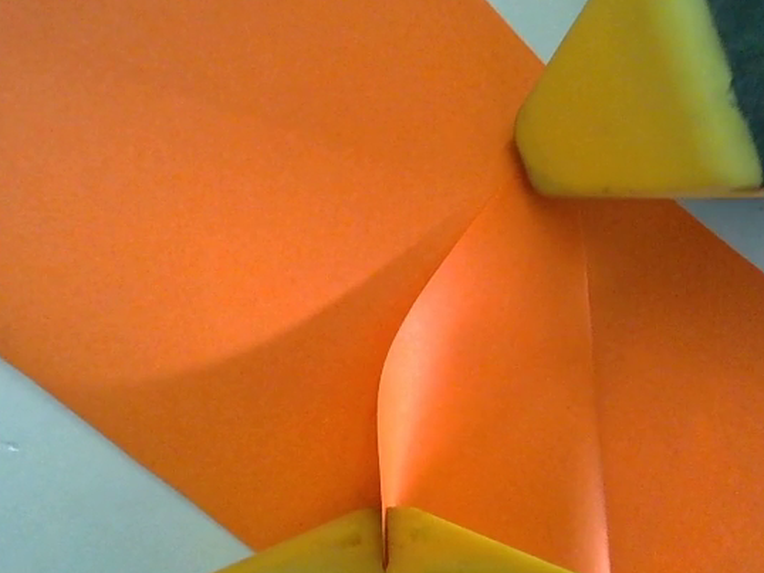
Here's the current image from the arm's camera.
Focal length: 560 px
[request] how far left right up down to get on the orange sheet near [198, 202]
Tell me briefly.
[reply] Approximately 3.0 cm to the left and 5.2 cm up.
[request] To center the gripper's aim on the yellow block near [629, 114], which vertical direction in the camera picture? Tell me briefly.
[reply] Shift up, then it points at the yellow block near [629, 114].
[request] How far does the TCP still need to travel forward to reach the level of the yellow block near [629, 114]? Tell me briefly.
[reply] Around 1.1 cm forward.
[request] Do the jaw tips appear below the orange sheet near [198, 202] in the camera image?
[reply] Yes.
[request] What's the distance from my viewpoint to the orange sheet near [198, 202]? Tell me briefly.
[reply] It's 8.9 cm away.
